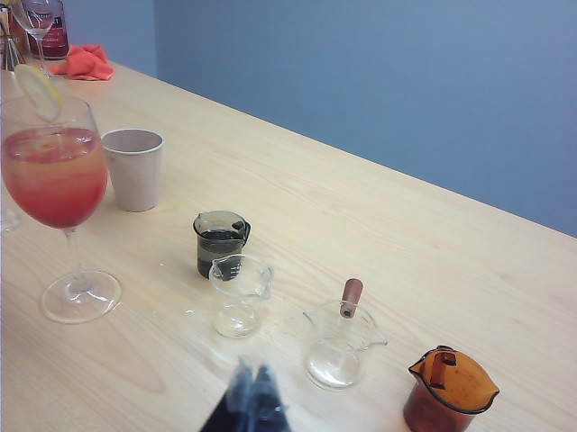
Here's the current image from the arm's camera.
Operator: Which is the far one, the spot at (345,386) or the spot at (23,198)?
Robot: the spot at (345,386)
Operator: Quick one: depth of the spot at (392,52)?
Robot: 54.7 inches
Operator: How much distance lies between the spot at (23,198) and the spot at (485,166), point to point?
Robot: 53.8 inches
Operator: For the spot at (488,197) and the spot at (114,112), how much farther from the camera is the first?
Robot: 23.3 inches
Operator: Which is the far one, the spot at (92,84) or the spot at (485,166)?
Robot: the spot at (485,166)
